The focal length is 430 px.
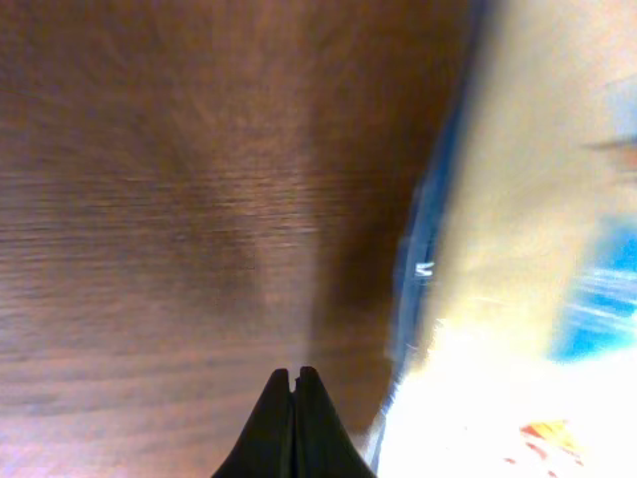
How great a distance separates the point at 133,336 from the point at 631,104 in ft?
0.435

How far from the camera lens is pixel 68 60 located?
0.288ft

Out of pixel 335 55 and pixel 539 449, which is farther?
pixel 539 449

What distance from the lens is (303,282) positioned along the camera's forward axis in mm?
112

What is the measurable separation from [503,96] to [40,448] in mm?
154

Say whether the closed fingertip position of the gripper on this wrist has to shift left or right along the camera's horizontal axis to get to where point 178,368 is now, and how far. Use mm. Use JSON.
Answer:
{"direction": "left", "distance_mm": 33}

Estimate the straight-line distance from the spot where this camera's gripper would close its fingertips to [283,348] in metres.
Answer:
0.023

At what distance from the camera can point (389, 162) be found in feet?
0.339

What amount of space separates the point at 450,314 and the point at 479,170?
1.48 inches

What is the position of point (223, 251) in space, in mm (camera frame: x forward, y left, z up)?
(106, 24, -3)

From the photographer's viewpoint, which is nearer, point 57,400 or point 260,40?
point 260,40

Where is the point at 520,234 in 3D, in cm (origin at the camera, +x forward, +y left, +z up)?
(10.8, -5.0, 0.1)

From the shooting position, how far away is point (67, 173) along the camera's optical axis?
0.313 ft

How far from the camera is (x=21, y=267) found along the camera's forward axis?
102 millimetres

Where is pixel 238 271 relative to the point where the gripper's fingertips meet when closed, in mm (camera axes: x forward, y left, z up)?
(13, 15, 26)

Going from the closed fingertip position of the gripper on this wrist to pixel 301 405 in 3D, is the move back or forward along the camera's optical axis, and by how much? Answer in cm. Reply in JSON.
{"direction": "back", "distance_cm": 1.8}

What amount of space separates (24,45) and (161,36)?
2.8 centimetres

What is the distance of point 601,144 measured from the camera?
10.2 centimetres

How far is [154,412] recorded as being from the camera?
120 mm

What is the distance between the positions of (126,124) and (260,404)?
0.066 metres

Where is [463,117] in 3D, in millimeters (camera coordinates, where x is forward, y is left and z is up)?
(100, -33, 28)

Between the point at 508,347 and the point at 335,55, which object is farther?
the point at 508,347

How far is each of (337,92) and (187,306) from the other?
64 millimetres

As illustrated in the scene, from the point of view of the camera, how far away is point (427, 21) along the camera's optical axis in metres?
0.094

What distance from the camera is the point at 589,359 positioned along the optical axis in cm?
12.3
